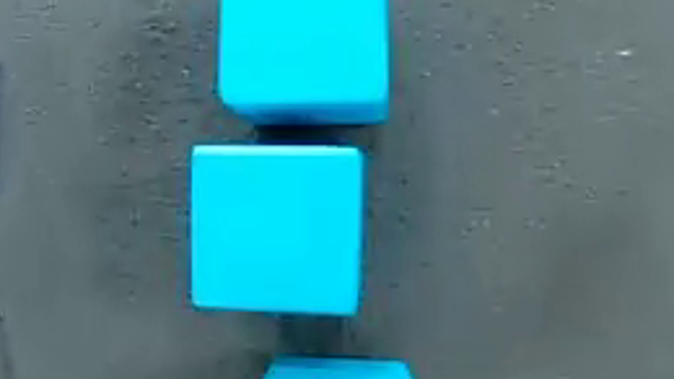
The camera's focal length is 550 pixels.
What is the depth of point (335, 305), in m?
0.095
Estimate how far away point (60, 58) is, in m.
0.128
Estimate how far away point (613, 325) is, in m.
0.120
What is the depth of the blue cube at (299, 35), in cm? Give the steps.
Real size: about 3.0 cm
Opposite edges: (221, 35), (387, 35)
Apparent size = 387 - 221 = 166 px
Depth = focal length * real size / apparent size = 550 * 3.0 / 166 = 9.9 cm
